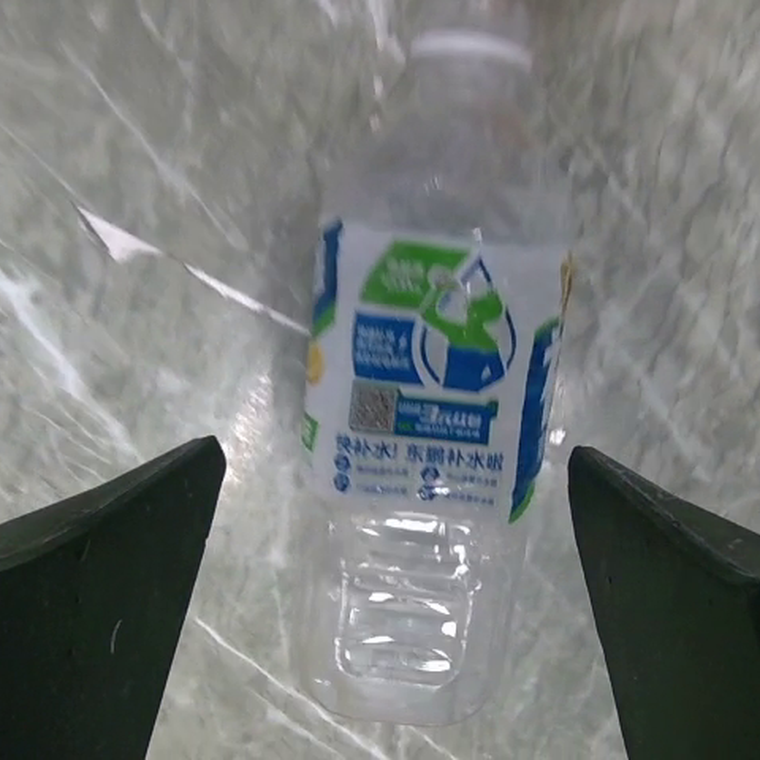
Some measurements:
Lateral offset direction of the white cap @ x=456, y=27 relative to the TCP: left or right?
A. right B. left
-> A. right
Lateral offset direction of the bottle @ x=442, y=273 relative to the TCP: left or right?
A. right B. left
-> A. right
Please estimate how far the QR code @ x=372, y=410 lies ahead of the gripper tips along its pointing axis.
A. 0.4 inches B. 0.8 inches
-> A. 0.4 inches
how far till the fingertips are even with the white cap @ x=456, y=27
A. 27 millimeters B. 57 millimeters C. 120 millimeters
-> C. 120 millimeters
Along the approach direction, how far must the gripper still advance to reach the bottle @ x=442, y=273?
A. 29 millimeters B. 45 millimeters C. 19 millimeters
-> A. 29 millimeters
